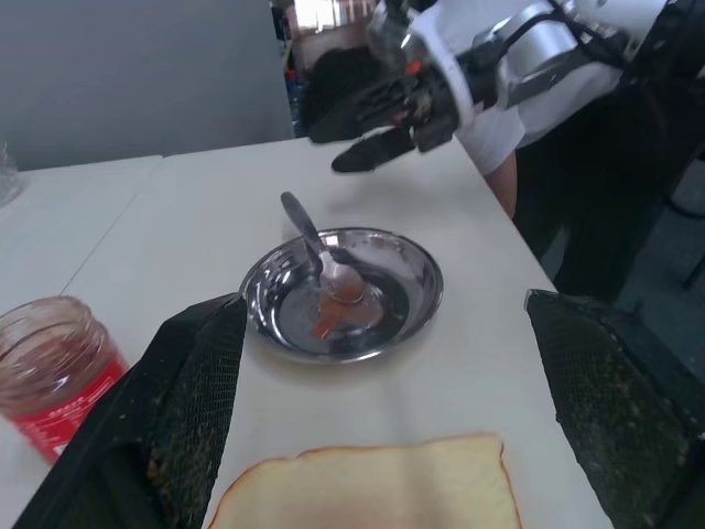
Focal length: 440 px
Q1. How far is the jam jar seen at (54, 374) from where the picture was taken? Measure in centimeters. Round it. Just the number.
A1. 20

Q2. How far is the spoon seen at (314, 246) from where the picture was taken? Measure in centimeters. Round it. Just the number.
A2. 34

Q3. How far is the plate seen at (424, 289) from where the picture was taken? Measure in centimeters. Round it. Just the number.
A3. 30

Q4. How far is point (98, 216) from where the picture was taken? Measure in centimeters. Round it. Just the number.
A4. 49

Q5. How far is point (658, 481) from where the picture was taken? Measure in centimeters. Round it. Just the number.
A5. 6

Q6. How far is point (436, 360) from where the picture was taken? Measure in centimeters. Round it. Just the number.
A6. 27

